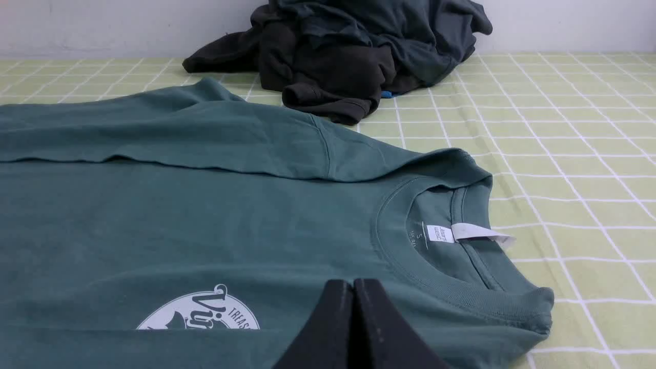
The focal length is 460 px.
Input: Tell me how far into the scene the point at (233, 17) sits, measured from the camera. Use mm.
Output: Around 719mm
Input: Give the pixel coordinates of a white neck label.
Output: (462, 233)
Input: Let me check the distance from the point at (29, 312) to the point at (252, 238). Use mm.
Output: Around 153mm
